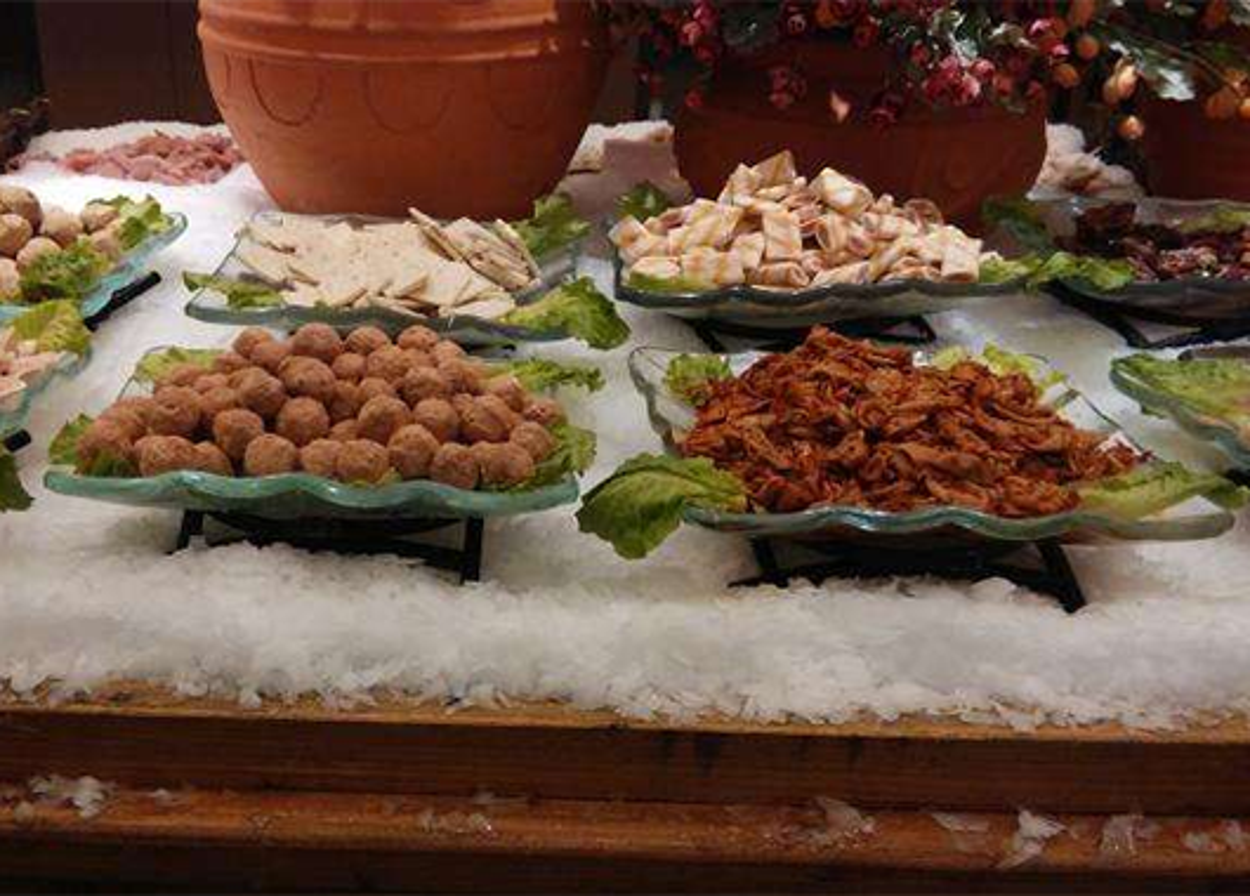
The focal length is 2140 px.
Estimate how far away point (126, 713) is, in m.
1.258
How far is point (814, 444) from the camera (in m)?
1.404
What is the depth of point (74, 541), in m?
1.392
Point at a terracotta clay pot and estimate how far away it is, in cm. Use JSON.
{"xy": [854, 142], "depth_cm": 197.9}
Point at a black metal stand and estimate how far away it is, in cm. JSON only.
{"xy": [923, 562], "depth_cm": 137.0}
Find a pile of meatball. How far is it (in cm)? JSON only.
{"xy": [333, 413], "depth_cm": 142.4}
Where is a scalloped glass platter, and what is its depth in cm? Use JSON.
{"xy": [923, 519], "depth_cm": 132.0}
